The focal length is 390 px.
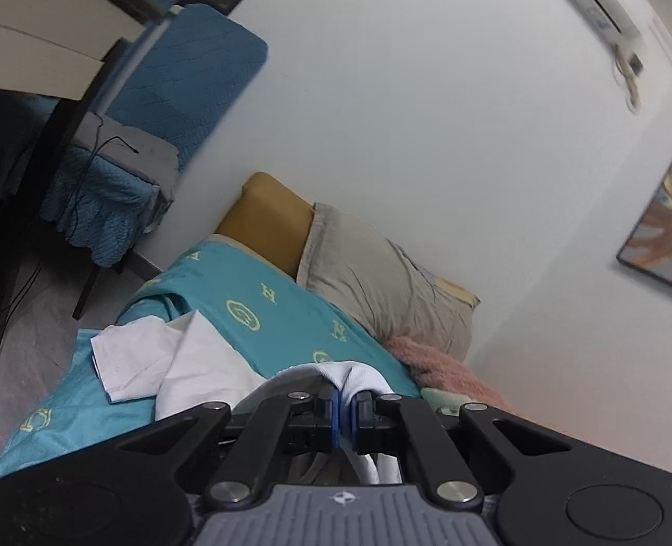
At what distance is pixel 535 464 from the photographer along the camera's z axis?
0.202 feet

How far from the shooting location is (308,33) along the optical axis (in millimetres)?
1118

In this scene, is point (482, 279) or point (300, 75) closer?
point (300, 75)

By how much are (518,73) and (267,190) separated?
1.02m

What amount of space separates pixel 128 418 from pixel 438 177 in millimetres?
1223

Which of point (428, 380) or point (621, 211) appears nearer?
point (428, 380)

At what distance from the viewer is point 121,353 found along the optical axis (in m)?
0.40

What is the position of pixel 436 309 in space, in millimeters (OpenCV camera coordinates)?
(330, 120, 1239)

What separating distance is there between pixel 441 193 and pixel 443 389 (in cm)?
69.6

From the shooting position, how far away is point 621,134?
1.30 metres

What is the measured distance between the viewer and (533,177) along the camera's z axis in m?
1.33

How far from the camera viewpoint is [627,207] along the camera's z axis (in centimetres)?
120.1

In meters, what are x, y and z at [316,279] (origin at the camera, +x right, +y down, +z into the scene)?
(-0.055, 0.017, 1.088)

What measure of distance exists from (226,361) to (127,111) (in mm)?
1025

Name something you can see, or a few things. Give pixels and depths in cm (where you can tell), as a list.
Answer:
- mustard cushion (267, 219): 112.7 cm
- desk (12, 27)
- T-shirt (356, 379)
- shirt (174, 360): 42.2 cm
- grey pillow (383, 287): 114.9 cm

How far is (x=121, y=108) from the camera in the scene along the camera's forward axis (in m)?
1.05

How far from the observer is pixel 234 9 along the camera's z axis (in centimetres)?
106.9

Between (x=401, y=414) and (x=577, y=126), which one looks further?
(x=577, y=126)
